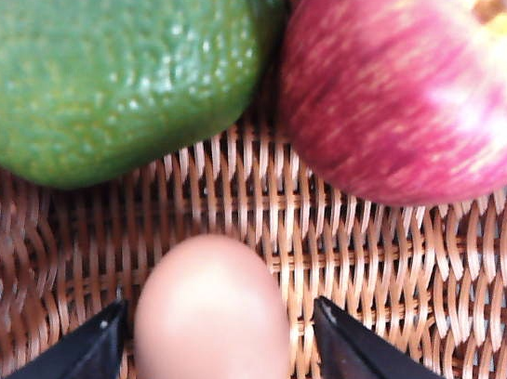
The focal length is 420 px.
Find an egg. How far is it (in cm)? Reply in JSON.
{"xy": [211, 326], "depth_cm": 10.5}
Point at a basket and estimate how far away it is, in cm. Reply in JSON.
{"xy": [20, 258], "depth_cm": 12.4}
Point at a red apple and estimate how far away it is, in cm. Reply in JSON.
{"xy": [395, 94], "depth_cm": 7.7}
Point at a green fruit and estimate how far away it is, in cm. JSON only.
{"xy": [73, 84], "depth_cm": 8.3}
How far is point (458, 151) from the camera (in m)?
0.079
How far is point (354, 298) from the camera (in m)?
0.149
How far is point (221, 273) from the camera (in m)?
0.108
